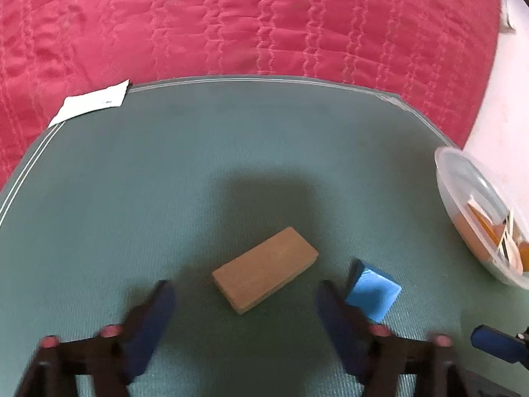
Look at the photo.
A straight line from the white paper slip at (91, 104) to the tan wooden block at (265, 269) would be sixteen inches long.
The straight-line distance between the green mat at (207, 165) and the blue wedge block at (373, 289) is seven inches.
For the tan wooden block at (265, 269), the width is one inch.
